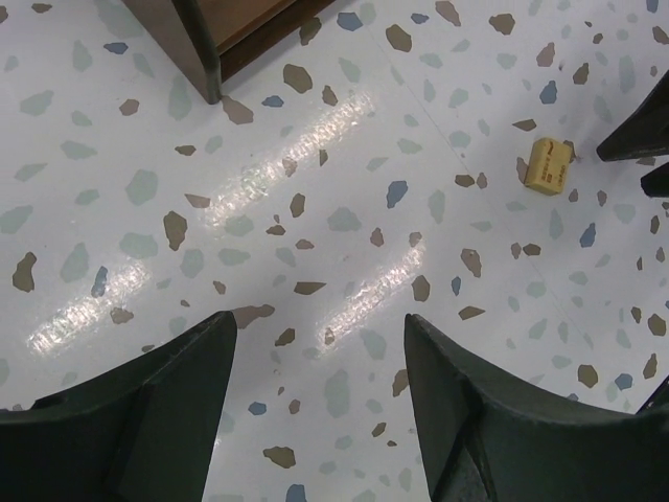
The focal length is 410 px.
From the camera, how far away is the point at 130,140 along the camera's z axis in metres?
0.21

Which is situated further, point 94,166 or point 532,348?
point 532,348

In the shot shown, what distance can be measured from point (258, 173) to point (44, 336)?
0.449 feet

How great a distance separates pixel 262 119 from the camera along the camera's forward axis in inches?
9.08

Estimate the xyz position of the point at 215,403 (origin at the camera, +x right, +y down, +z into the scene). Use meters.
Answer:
(-0.038, 0.045, 0.123)

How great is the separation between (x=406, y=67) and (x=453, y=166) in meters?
0.07

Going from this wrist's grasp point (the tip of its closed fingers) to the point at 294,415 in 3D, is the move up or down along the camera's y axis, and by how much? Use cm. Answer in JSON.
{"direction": "down", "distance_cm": 6.7}

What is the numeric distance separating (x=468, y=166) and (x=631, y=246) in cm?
14.2

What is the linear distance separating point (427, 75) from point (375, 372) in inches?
7.37

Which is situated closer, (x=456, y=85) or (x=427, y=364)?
(x=427, y=364)

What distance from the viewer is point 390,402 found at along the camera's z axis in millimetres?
246

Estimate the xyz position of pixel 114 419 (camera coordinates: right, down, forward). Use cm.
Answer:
(-3.7, 2.7, 6.7)

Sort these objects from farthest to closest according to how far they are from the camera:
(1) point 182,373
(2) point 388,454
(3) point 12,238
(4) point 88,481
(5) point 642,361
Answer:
(5) point 642,361, (2) point 388,454, (3) point 12,238, (1) point 182,373, (4) point 88,481

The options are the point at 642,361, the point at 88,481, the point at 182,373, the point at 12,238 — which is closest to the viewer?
the point at 88,481

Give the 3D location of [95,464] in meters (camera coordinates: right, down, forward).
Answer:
(-0.038, 0.032, 0.062)

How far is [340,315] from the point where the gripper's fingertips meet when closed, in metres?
0.09

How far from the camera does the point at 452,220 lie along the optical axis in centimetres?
25.8

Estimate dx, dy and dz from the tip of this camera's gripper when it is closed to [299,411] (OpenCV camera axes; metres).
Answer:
(-0.016, 0.065, 0.084)

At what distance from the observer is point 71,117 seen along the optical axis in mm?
207

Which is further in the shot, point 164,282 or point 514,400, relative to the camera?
point 164,282

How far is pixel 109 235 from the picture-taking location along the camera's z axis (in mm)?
210

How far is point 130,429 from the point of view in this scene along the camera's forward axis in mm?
72

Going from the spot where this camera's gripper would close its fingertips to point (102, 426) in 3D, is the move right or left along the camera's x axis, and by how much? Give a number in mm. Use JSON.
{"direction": "left", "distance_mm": 29}

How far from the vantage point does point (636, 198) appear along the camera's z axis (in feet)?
0.97

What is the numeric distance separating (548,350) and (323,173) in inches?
7.53

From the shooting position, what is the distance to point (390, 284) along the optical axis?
0.25 metres

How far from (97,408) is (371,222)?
19.3 centimetres
